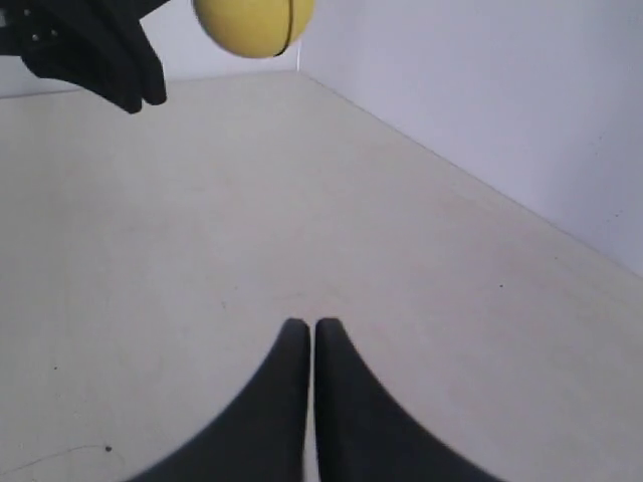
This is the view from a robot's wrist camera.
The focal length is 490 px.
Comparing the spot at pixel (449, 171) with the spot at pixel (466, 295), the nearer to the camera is the spot at pixel (466, 295).
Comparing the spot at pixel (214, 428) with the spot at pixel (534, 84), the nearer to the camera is the spot at pixel (214, 428).
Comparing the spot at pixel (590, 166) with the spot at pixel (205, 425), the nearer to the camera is the spot at pixel (205, 425).
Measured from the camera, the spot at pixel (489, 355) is 0.376 m away.
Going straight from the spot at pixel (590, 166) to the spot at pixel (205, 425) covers 0.427 m.
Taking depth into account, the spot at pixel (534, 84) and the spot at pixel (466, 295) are 0.251 m apart.
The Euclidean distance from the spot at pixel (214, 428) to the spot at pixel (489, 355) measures 0.343 m.
